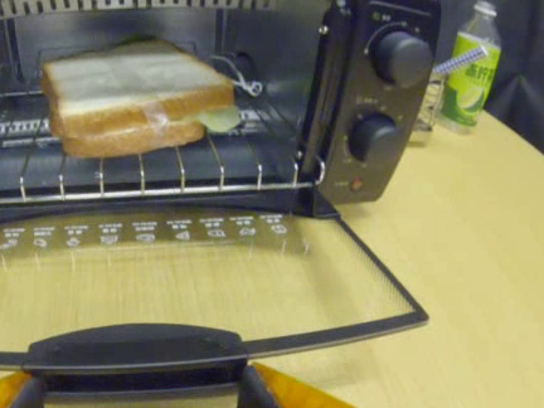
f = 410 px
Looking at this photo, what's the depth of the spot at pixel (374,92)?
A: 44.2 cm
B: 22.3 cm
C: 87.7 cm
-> B: 22.3 cm
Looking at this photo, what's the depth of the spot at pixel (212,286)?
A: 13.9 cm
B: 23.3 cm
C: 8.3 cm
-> B: 23.3 cm
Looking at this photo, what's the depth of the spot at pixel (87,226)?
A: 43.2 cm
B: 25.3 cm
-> B: 25.3 cm
